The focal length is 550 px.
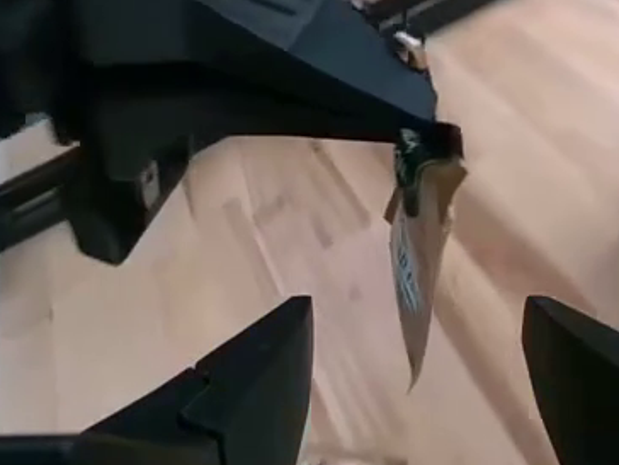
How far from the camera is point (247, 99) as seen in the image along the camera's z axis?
13.0cm

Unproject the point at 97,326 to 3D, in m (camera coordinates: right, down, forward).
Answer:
(-0.162, 0.072, 0.450)

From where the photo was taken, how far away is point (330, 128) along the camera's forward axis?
0.131 meters

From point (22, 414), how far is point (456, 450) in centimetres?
31.1

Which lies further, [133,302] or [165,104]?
[133,302]

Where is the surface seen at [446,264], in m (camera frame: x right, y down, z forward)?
(0.097, 0.023, 0.379)

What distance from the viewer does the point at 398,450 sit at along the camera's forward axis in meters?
0.317

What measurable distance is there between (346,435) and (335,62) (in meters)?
0.267

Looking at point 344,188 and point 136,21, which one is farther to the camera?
point 344,188

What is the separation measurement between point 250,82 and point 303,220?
32.1cm

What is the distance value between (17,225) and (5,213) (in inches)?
0.63

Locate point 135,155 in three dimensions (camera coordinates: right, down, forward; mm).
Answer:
(-43, -19, 144)

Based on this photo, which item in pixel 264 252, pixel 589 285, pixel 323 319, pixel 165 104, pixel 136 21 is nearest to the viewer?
pixel 136 21

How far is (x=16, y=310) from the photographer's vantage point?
49.1 centimetres

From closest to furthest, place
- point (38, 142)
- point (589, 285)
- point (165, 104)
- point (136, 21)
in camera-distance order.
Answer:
point (136, 21)
point (165, 104)
point (589, 285)
point (38, 142)

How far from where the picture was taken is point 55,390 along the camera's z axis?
426 mm

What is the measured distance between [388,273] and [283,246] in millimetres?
92

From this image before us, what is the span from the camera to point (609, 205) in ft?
1.185

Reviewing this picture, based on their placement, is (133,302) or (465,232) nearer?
(465,232)

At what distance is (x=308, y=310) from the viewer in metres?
0.103

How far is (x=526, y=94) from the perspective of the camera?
0.449 meters

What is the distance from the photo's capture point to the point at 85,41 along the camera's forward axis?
0.113 m

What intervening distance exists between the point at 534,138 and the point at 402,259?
0.326 m
